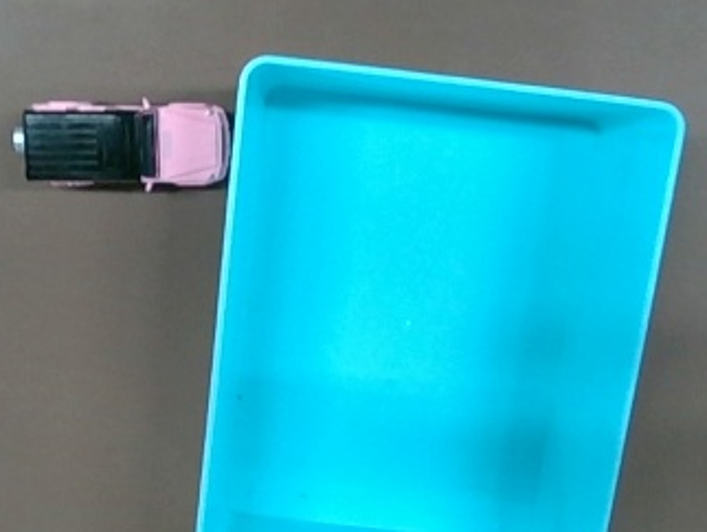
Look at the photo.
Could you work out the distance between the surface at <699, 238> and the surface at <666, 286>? 3.8 centimetres
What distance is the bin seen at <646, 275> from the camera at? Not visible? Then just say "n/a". 45.9 centimetres
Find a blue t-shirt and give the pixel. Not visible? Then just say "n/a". n/a
